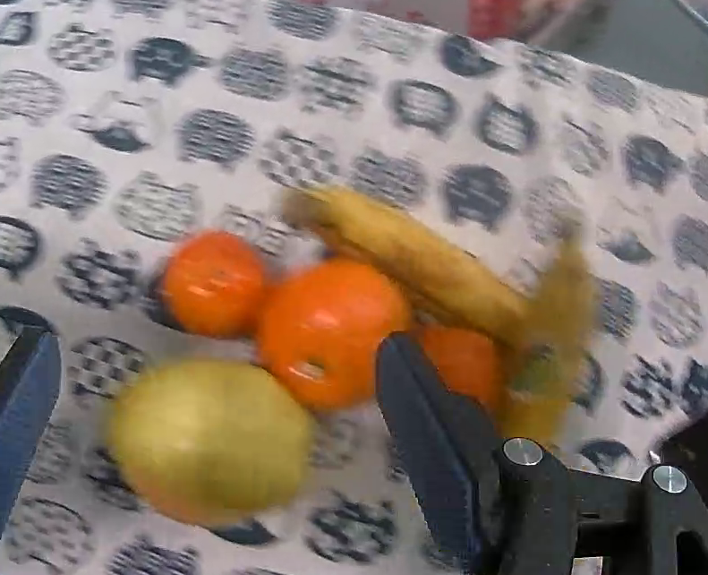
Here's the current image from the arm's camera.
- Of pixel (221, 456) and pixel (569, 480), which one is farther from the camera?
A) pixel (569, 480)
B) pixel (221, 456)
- B
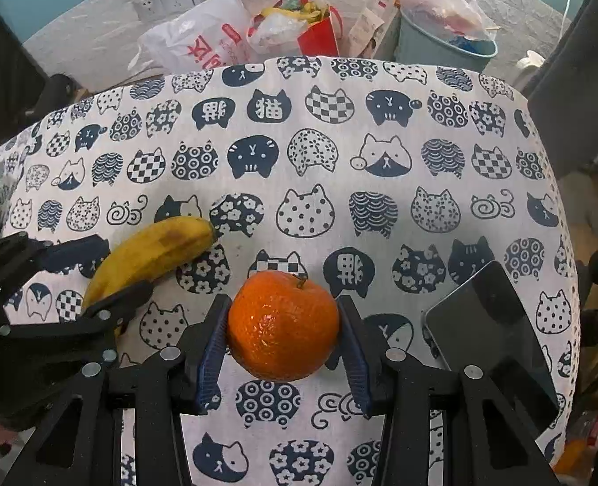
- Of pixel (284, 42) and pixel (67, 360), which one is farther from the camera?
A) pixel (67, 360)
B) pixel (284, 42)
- B
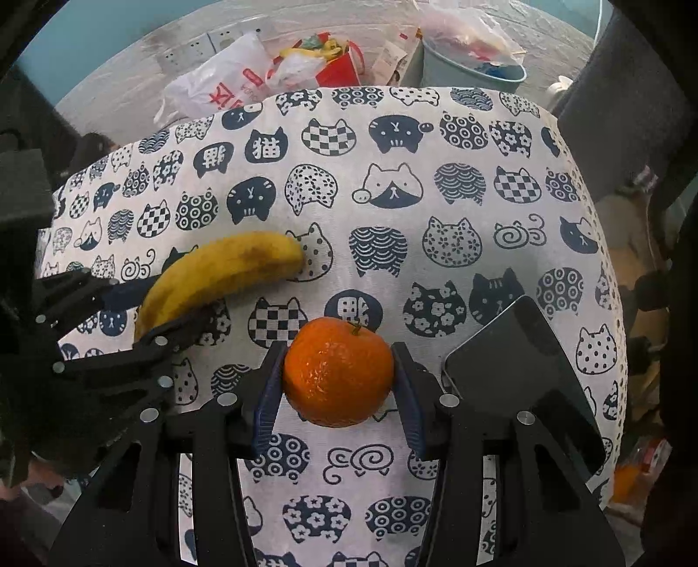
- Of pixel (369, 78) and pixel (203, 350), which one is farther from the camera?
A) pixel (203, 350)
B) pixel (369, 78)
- B
